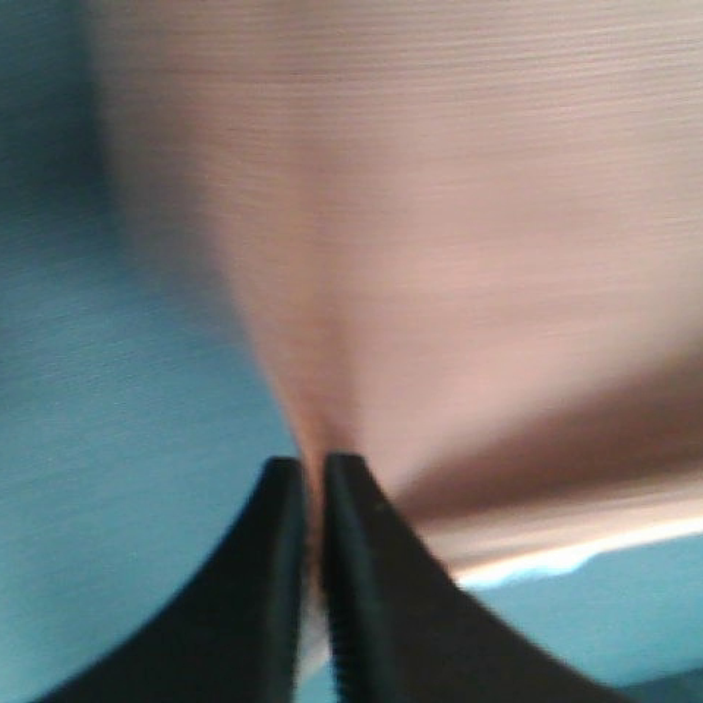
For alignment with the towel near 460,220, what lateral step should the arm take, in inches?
right: 1.3 in
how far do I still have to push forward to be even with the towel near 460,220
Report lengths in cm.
4.8 cm
